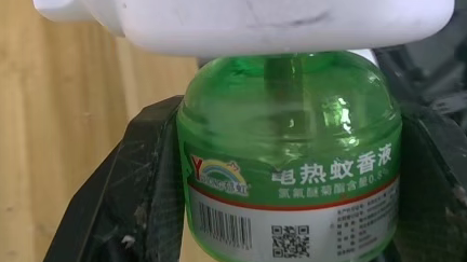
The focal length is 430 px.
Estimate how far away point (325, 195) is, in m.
0.068
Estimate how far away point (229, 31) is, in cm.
5.8
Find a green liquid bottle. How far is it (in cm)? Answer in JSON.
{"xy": [291, 137], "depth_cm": 6.8}
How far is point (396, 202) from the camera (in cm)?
7.8
